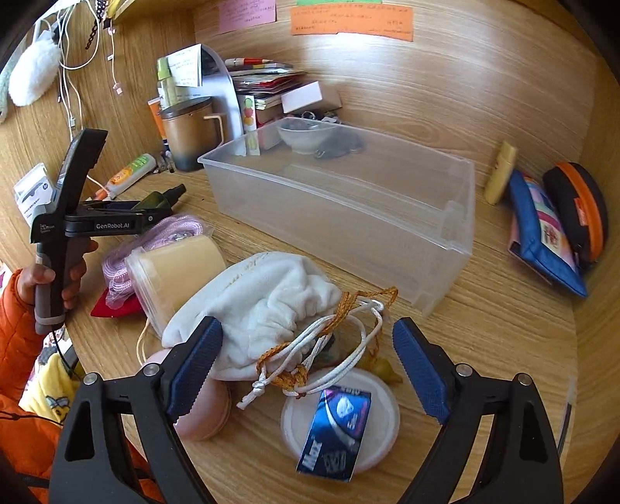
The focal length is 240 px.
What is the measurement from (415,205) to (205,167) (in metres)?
0.248

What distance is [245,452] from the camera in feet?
0.363

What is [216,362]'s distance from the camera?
0.106m

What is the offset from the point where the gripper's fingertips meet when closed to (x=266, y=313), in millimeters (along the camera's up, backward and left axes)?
(10, 18, 20)

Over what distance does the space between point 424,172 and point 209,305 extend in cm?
26.7

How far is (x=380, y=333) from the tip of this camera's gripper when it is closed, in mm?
68

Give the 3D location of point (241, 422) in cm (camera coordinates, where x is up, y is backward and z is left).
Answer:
(-10.7, -12.5, 4.2)

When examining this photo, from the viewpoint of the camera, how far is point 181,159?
335 millimetres

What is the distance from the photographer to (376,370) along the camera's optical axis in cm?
14.2

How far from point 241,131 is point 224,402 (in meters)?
0.377

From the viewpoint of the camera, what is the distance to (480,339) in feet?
0.503

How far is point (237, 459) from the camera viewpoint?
0.107 metres

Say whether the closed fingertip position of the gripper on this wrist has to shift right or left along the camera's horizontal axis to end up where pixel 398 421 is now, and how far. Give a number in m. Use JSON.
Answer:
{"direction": "right", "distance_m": 0.049}

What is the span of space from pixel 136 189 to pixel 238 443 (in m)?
0.417

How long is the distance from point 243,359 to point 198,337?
0.028 m

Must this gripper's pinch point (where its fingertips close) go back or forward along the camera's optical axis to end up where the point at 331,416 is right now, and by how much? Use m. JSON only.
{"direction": "back", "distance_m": 0.030}

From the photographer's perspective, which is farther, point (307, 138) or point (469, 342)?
point (307, 138)

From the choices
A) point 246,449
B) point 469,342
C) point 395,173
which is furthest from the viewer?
point 395,173

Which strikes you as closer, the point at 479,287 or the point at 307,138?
the point at 479,287

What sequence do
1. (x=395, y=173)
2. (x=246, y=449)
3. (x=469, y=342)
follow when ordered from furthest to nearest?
(x=395, y=173), (x=469, y=342), (x=246, y=449)

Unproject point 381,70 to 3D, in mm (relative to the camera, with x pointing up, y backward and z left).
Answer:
(290, -275, -117)

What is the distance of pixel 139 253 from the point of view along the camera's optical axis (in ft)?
0.436

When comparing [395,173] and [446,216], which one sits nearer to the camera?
[446,216]

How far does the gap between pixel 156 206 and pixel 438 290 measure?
0.295m

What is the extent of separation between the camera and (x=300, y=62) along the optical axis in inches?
12.63

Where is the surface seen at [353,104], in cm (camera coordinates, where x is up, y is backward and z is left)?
(25.7, -33.9, -8.0)

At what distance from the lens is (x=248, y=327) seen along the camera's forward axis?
110 millimetres
